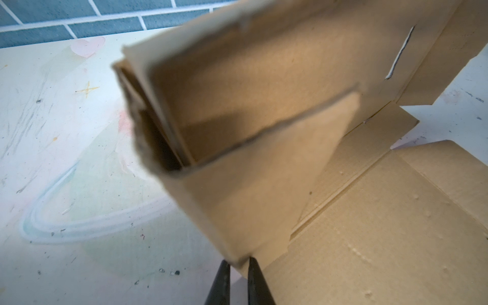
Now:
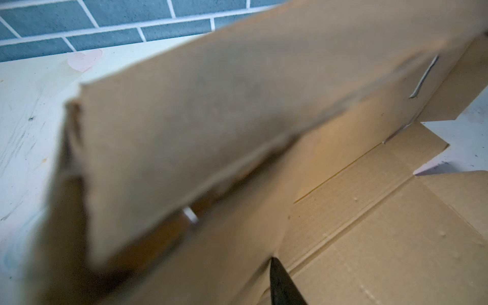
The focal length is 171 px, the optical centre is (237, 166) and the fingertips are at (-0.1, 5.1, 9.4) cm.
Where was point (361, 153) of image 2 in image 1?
[345, 132]
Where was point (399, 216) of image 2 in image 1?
[380, 186]
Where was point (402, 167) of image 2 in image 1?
[380, 143]
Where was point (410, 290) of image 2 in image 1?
[390, 244]
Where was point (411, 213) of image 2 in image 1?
[390, 182]
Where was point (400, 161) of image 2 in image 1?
[379, 138]
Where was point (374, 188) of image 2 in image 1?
[357, 162]
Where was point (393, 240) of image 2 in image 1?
[374, 205]
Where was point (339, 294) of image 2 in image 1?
[329, 253]
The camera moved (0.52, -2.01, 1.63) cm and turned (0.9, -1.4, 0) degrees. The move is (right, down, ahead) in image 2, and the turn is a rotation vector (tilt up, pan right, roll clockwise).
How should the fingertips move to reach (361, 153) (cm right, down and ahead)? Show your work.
In image 1: (345, 132)
Lens distortion: small, but non-square pixels can throw off triangulation
Depth ≈ 17.0 cm
Right of the camera = (x - centre x) * depth / focal length = (361 - 237) * 17.0 / 171 = 12.3 cm
Down from the camera = (y - centre y) * depth / focal length = (153 - 166) * 17.0 / 171 = -1.3 cm
From the fingertips = (right, down, depth) - fingertips = (12.3, -1.3, 17.0) - (-0.1, 5.1, 9.4) = (12.4, -6.4, 7.6) cm
If I closed now, would that point be between the fingertips? no
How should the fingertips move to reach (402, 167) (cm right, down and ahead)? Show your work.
In image 1: (380, 143)
Lens distortion: small, but non-square pixels can throw off triangulation
Depth ≈ 17.2 cm
Right of the camera = (x - centre x) * depth / focal length = (402 - 237) * 17.2 / 171 = 16.6 cm
Down from the camera = (y - centre y) * depth / focal length = (167 - 166) * 17.2 / 171 = 0.1 cm
From the fingertips = (right, down, depth) - fingertips = (16.6, 0.1, 17.2) - (-0.1, 5.1, 9.4) = (16.7, -5.0, 7.8) cm
If I closed now, would that point be between the fingertips? no
